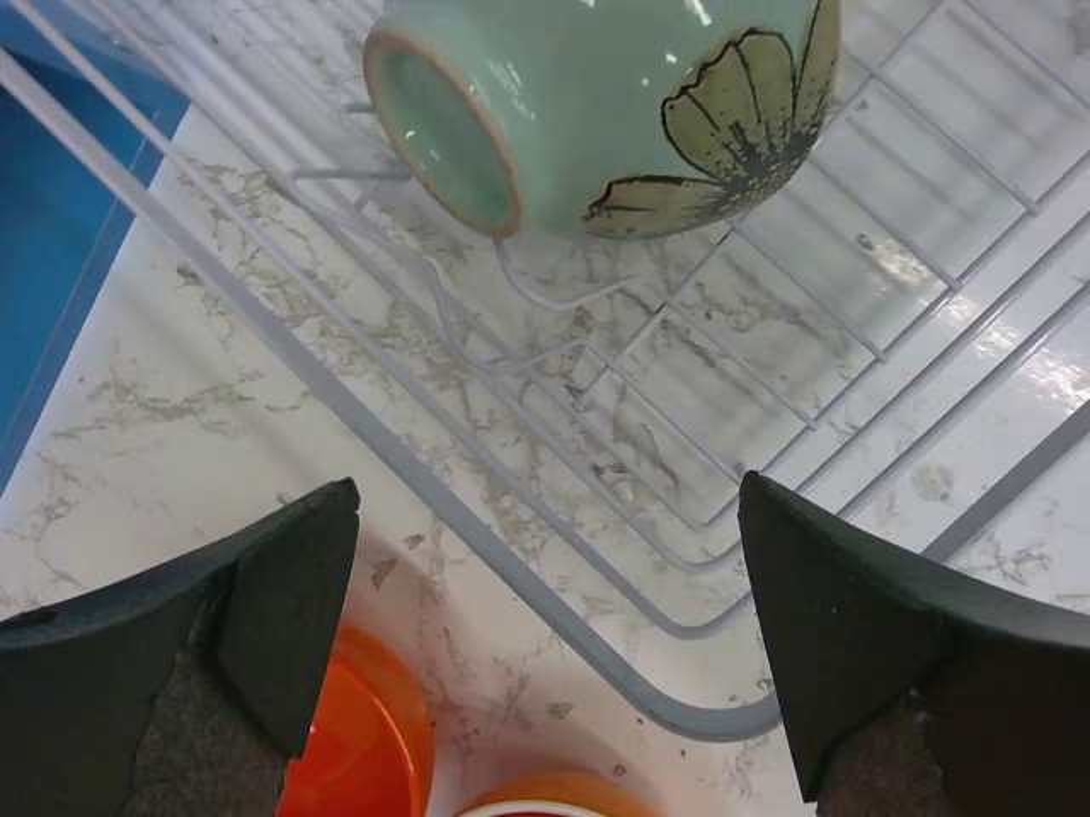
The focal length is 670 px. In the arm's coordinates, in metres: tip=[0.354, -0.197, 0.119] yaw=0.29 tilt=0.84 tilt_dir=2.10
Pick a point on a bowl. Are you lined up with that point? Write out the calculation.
Bowl: at (365, 765)
Going straight down, the gripper lands at: (621, 441)
Gap right in the picture ≈ -0.097 m
Gap up in the picture ≈ -0.131 m
Picture right, in the arm's axes = (cos(yaw), sin(yaw)) = (cos(0.29), sin(0.29)) = (0.958, 0.286)
Picture up, in the arm's axes = (-sin(yaw), cos(yaw)) = (-0.286, 0.958)
Move = gap right × picture right + gap up × picture up = -0.097 × (0.958, 0.286) + (-0.131) × (-0.286, 0.958) = (-0.055, -0.153) m
New position = tip + move = (0.354, -0.197) + (-0.055, -0.153) = (0.299, -0.350) m
Distance to move = √((-0.055)² + (-0.153)²) = 0.163 m
Lined up (within 0.02 m)? 0.163 ≥ 0.02, so no
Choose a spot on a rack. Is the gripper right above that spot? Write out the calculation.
Rack: at (932, 174)
Going straight down, the gripper lands at: (621, 441)
Gap right in the picture ≈ 0.105 m
Gap up in the picture ≈ 0.092 m
Picture right, in the arm's axes = (cos(yaw), sin(yaw)) = (cos(0.29), sin(0.29)) = (0.958, 0.286)
Picture up, in the arm's axes = (-sin(yaw), cos(yaw)) = (-0.286, 0.958)
Move = gap right × picture right + gap up × picture up = 0.105 × (0.958, 0.286) + 0.092 × (-0.286, 0.958) = (0.074, 0.118) m
New position = tip + move = (0.354, -0.197) + (0.074, 0.118) = (0.428, -0.079) m
Distance to move = √(0.074² + 0.118²) = 0.139 m
Lined up (within 0.02 m)? 0.139 ≥ 0.02, so no
